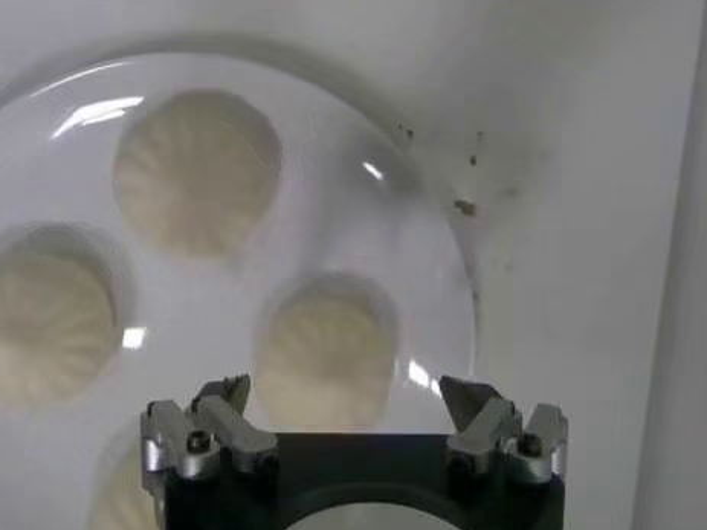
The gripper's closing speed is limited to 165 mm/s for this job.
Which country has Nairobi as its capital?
Kenya

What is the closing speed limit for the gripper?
The closing speed limit is 165 mm/s.

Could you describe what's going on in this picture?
A robot gripper with dark, angular fingertips is positioned over a white surface where a shiny round plate holds several pale, pleated buns. A few dark specks are scattered on the surface beside the plate. The picture is somewhat hazy, and some of the buns are cut off by the edges of the view or hidden by the gripper.

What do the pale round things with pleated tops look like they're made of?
They look like they're made of dough.

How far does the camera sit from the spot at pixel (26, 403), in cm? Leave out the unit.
22.4

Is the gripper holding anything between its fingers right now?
No, nothing is gripped

